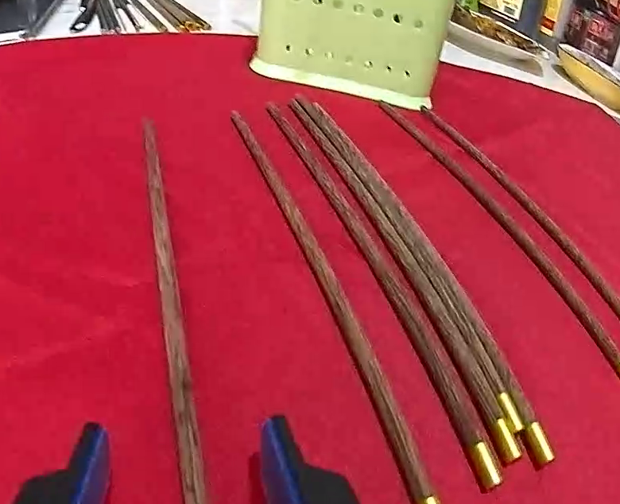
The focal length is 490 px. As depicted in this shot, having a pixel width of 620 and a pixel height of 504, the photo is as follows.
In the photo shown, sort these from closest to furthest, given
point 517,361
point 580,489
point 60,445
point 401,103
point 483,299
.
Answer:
point 60,445 < point 580,489 < point 517,361 < point 483,299 < point 401,103

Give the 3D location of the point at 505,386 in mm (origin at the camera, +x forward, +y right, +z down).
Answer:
(170, 76, 47)

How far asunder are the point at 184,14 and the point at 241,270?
1.287 feet

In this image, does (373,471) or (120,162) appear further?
(120,162)

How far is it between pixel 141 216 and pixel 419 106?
0.242m

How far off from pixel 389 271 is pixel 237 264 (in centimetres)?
6.3

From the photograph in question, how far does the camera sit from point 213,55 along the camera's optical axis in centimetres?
36.7

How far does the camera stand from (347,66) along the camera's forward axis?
34.4 cm

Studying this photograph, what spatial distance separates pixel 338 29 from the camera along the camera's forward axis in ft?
1.068

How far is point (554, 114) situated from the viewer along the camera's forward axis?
464 millimetres

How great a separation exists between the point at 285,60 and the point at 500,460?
296mm

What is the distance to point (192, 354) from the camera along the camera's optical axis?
0.154m

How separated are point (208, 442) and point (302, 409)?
3.2 cm

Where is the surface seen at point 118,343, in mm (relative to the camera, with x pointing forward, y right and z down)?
(151, -63, 30)

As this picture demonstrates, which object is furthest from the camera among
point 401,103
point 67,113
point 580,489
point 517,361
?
point 401,103

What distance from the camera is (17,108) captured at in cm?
26.1

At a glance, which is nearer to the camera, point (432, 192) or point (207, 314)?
point (207, 314)

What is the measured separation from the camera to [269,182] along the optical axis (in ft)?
0.772

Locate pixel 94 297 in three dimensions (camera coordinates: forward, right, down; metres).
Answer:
(0.163, -0.077, 0.016)

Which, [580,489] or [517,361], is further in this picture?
[517,361]

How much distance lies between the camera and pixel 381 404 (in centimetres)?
15.3

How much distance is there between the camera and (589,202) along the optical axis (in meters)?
0.326

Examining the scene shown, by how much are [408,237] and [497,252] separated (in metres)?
0.055
